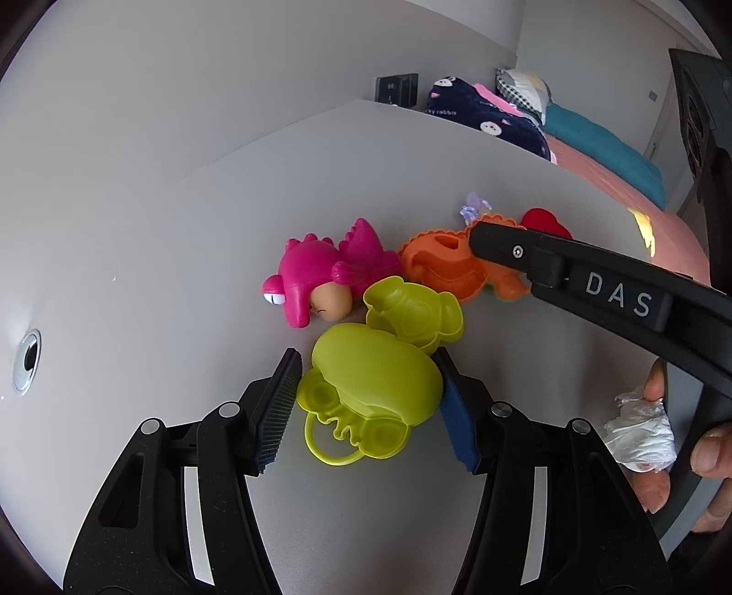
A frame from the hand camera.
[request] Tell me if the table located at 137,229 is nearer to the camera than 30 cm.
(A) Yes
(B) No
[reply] A
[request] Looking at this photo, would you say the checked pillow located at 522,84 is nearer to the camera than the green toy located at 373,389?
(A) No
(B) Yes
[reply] A
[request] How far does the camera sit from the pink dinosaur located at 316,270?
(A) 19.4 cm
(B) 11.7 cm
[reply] B
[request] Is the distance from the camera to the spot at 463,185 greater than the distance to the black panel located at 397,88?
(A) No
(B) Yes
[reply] A
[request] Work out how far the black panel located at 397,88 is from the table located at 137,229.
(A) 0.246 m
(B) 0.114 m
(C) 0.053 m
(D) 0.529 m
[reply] D
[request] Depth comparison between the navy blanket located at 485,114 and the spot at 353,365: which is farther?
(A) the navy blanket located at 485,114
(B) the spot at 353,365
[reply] A
